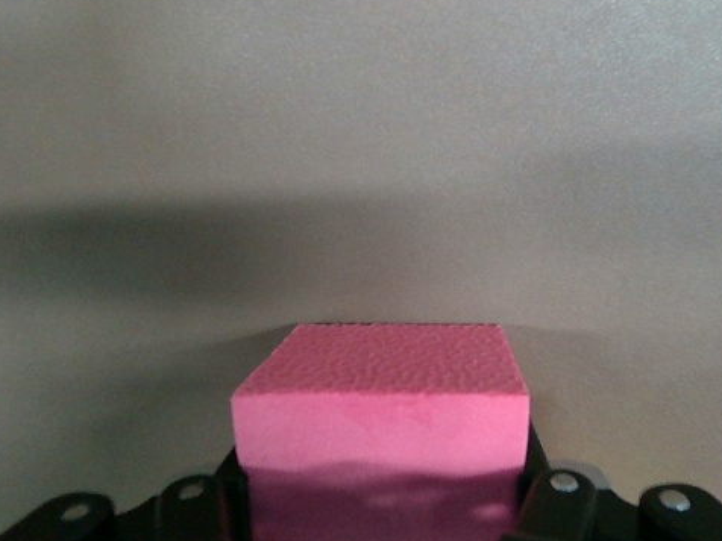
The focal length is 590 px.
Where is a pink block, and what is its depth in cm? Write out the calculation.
Location: (379, 434)
Edge pixels: (237, 447), (525, 447)
Apparent span = 525 - 237 = 288 px
True span ≈ 5.7 cm
Distance from the camera = focal length · true span / apparent span = 590 · 5.7 / 288 = 11.7 cm
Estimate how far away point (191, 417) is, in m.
0.187
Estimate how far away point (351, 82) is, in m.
0.167
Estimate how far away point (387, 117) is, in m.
0.168
